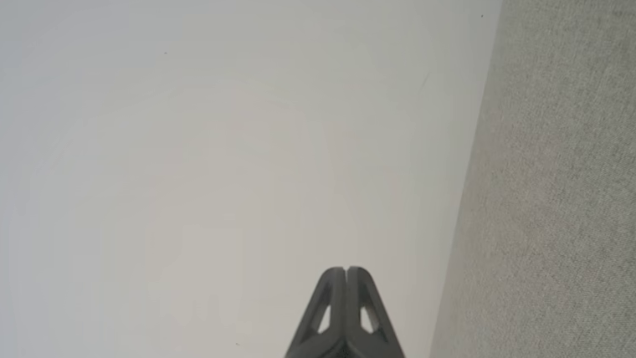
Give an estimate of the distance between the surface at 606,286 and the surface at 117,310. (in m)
0.692 meters
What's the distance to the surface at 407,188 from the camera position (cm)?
63.4 centimeters
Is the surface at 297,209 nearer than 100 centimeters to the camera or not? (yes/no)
yes
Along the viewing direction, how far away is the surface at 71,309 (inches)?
26.2 inches
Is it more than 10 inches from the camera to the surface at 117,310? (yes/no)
yes
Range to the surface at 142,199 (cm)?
61.4 centimeters
